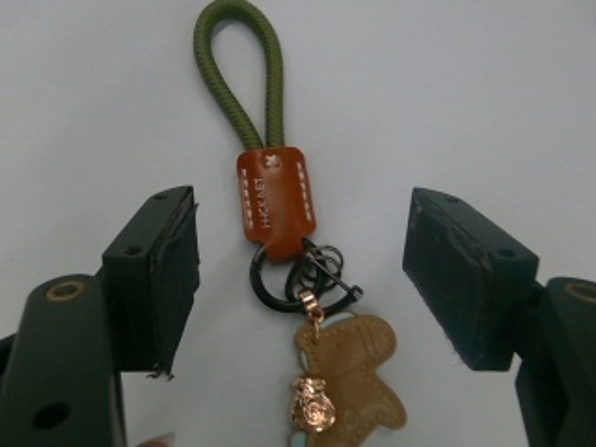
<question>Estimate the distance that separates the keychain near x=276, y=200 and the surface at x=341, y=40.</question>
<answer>Around 76 millimetres.</answer>
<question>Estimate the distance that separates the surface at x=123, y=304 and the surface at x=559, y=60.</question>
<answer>Around 200 millimetres.</answer>
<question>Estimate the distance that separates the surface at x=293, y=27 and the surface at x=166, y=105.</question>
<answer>Around 61 millimetres.</answer>
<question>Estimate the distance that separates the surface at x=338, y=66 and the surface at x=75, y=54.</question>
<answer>Around 103 millimetres.</answer>
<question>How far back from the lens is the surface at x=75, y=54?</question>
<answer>It's about 149 millimetres away.</answer>
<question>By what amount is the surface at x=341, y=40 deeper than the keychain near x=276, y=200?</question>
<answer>I'd say 23 millimetres.</answer>
